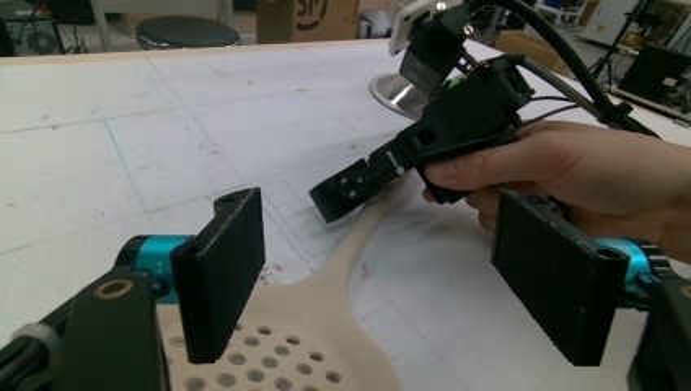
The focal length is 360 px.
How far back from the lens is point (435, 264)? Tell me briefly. Approximately 217 mm.
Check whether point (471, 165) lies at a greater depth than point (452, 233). Nope.
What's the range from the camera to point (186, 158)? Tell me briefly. 261 mm from the camera.
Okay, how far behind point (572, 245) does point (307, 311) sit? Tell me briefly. Around 107 mm, I think.
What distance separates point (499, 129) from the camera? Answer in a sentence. Its depth is about 188 mm.
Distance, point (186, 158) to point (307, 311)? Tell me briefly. About 155 mm, straight-line.
